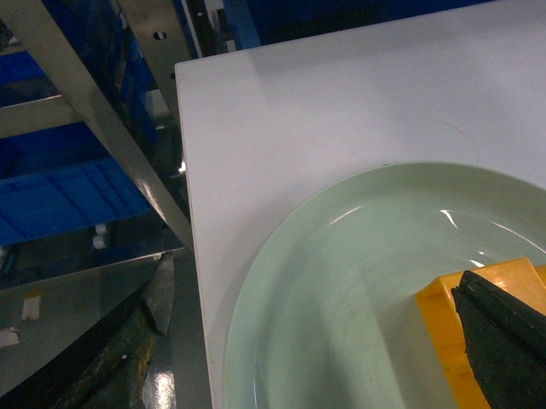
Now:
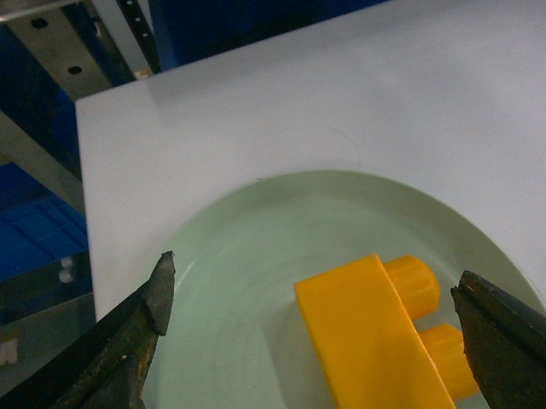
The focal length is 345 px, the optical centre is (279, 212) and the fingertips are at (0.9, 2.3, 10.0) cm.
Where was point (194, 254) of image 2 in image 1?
[305, 235]
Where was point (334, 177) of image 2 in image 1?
[462, 172]
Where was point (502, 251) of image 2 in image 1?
out of view
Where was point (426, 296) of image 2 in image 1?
out of view
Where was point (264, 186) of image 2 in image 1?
[382, 173]
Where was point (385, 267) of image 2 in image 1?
[537, 272]
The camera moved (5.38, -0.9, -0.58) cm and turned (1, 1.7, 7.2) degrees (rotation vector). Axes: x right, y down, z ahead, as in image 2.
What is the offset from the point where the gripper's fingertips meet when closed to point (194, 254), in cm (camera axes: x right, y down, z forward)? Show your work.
In image 1: (305, 235)
Lens distortion: small
Without the rotation = (305, 235) rotated by (-1, -1.7, -7.2) degrees = (298, 238)
Disparity in x = 298 - 194 = 104 px
Pixels from centre = 298 - 279 = 19 px
Depth = (focal length · move right - pixels from centre · move ahead) / disparity = (345 · 5.38 - 19 · (-0.58)) / 104 = (1856.1 - (-11.02)) / 104 = 1867.12 / 104 = 18.0 cm
Right of the camera = (x - centre x) · depth / focal length = (194 - 279) · 18.0 / 345 = -4.4 cm
Down from the camera = (y - centre y) · depth / focal length = (254 - 212) · 18.0 / 345 = 2.2 cm
From the fingertips = (right, down, depth) - fingertips = (-4.4, 2.2, 18.0) - (0.9, 2.3, 10.0) = (-5.3, -0.1, 8.0) cm
Between the fingers? no
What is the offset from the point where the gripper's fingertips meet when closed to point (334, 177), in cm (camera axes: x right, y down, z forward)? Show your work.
In image 1: (462, 172)
Lens distortion: small
Without the rotation = (462, 172) rotated by (-1, -1.7, -7.2) degrees = (443, 157)
Disparity in x = 443 - 334 = 109 px
Pixels from centre = 443 - 279 = 164 px
Depth = (focal length · move right - pixels from centre · move ahead) / disparity = (345 · 5.38 - 164 · (-0.58)) / 109 = (1856.1 - (-95.12)) / 109 = 1951.22 / 109 = 17.9 cm
Right of the camera = (x - centre x) · depth / focal length = (334 - 279) · 17.9 / 345 = 2.9 cm
Down from the camera = (y - centre y) · depth / focal length = (177 - 212) · 17.9 / 345 = -1.8 cm
From the fingertips = (right, down, depth) - fingertips = (2.9, -1.8, 17.9) - (0.9, 2.3, 10.0) = (2.0, -4.1, 7.9) cm
Between the fingers? no
